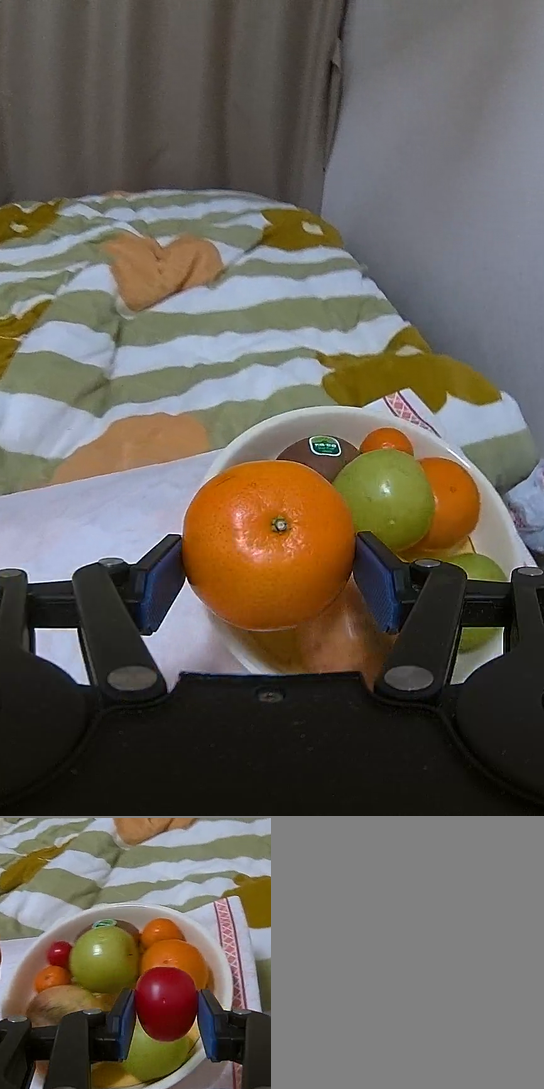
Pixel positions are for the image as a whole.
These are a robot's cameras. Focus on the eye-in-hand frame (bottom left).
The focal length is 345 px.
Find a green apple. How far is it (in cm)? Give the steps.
Position in the image: (104, 960)
Edges: (90, 991), (122, 928)
Apparent size = √((122 − 90)² + (991 − 928)²) = 71 px
Real size ≈ 5.4 cm
Depth = focal length × real size ÷ apparent size = 345 × 5.4 ÷ 71 = 26.2 cm
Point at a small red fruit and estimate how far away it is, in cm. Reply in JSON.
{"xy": [166, 1010], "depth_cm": 12.9}
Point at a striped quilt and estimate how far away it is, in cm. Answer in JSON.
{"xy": [90, 863], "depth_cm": 73.6}
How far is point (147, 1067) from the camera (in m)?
0.221
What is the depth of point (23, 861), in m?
0.781
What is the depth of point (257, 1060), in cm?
7.2
